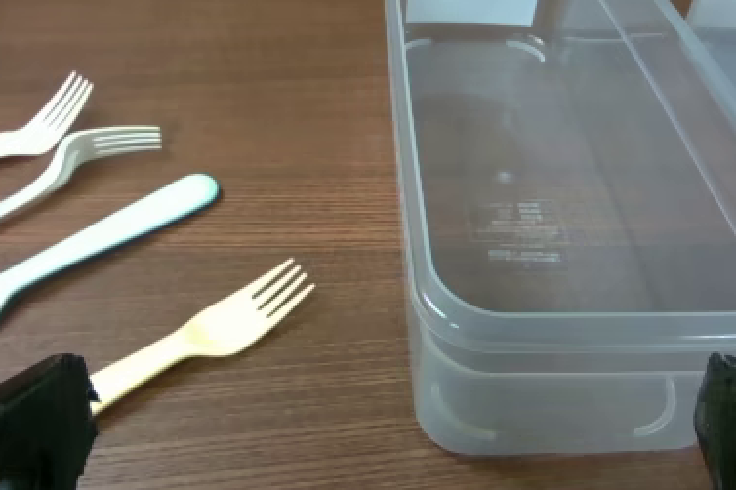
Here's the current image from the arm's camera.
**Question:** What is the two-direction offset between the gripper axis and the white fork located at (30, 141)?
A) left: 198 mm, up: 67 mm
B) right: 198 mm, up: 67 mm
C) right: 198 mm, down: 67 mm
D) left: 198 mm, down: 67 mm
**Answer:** D

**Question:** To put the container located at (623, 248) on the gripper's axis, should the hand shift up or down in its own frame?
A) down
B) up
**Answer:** A

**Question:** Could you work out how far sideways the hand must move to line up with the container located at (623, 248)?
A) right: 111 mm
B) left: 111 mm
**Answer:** A

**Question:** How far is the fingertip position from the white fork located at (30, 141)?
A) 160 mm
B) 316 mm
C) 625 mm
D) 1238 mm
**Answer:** B

